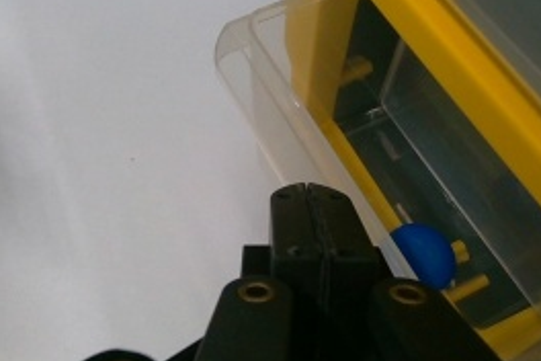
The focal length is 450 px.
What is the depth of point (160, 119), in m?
0.237
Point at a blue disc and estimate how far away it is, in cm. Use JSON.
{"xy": [423, 245], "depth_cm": 16.5}
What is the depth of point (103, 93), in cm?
24.5
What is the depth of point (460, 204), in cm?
19.1
